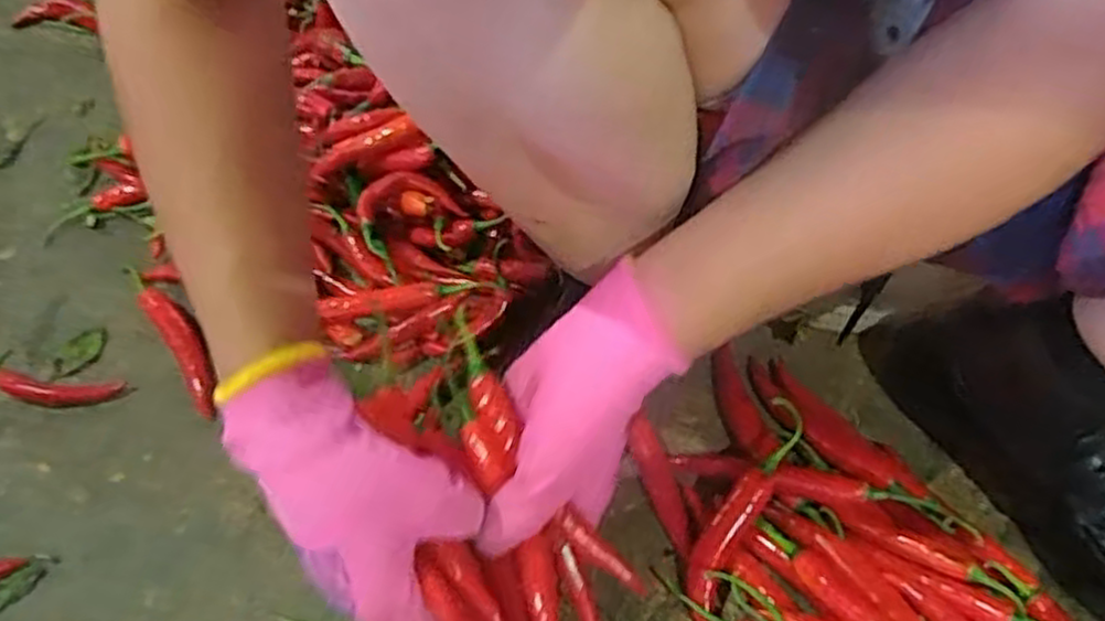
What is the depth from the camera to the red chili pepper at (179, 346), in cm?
59.7
